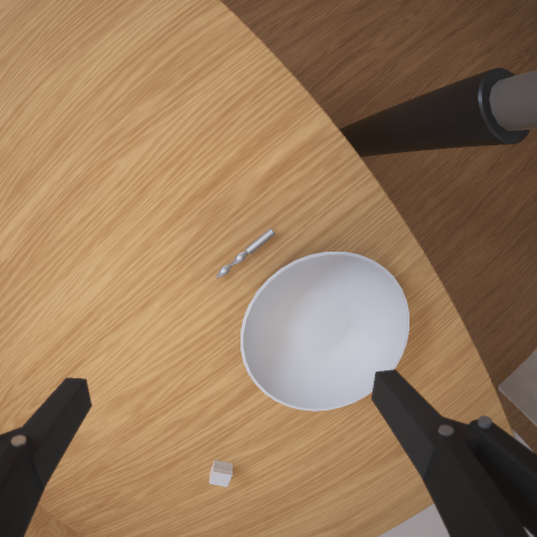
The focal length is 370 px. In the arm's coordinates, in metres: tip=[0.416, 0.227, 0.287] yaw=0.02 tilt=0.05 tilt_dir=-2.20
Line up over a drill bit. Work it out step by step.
Drill bit: pixel (248, 251)
Going straight down, the gripper lands at: (235, 253)
Offset right in the image ≈ 0.013 m
Offset up in the image ≈ 0.004 m
Image right, in the arm's axes = (cos(yaw), sin(yaw)) = (cos(0.02), sin(0.02)) = (1.000, 0.020)
Image up, in the arm's axes = (-sin(yaw), cos(yaw)) = (-0.020, 1.000)
Move = offset right * image right + offset up * image up = 0.013 * (1.000, 0.020) + 0.004 * (-0.020, 1.000) = (0.013, 0.004) m
Target = tip + move = (0.416, 0.227) + (0.013, 0.004) = (0.429, 0.231) m
Distance to move = sqrt(0.013^2 + 0.004^2) = 0.014 m
Lined up before moving (within 0.02 m)? 0.014 < 0.02, so yes
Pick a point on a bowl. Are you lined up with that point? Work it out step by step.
Bowl: pixel (324, 330)
Going straight down, the gripper lands at: (235, 253)
Offset right in the image ≈ 0.095 m
Offset up in the image ≈ -0.086 m
Image right, in the arm's axes = (cos(yaw), sin(yaw)) = (cos(0.02), sin(0.02)) = (1.000, 0.020)
Image up, in the arm's axes = (-sin(yaw), cos(yaw)) = (-0.020, 1.000)
Move = offset right * image right + offset up * image up = 0.095 * (1.000, 0.020) + (-0.086) * (-0.020, 1.000) = (0.097, -0.084) m
Target = tip + move = (0.416, 0.227) + (0.097, -0.084) = (0.513, 0.143) m
Distance to move = sqrt(0.097^2 + (-0.084)^2) = 0.128 m
Lined up (within 0.02 m)? 0.128 >= 0.02, so no
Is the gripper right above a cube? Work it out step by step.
Cube: pixel (220, 473)
Going straight down, the gripper lands at: (235, 253)
Offset right in the image ≈ -0.023 m
Offset up in the image ≈ -0.279 m
Image right, in the arm's axes = (cos(yaw), sin(yaw)) = (cos(0.02), sin(0.02)) = (1.000, 0.020)
Image up, in the arm's axes = (-sin(yaw), cos(yaw)) = (-0.020, 1.000)
Move = offset right * image right + offset up * image up = -0.023 * (1.000, 0.020) + (-0.279) * (-0.020, 1.000) = (-0.017, -0.279) m
Target = tip + move = (0.416, 0.227) + (-0.017, -0.279) = (0.399, -0.052) m
Distance to move = sqrt((-0.017)^2 + (-0.279)^2) = 0.280 m
Lined up (within 0.02 m)? 0.280 >= 0.02, so no
